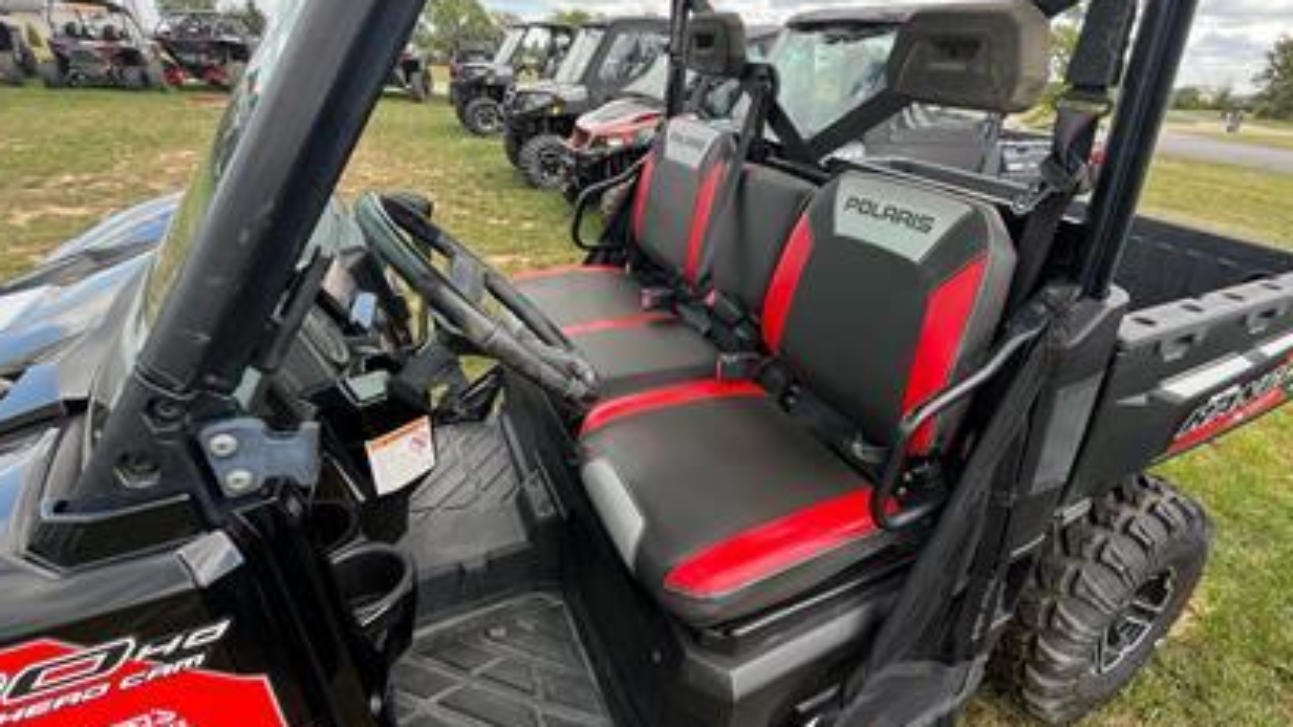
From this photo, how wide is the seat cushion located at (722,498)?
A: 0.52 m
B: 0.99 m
A
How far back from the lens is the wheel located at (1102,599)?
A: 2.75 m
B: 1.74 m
B
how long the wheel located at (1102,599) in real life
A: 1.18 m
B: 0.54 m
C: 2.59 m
B
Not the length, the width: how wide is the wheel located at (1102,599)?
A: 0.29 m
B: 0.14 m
A
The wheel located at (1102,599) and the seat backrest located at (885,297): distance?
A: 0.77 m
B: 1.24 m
A
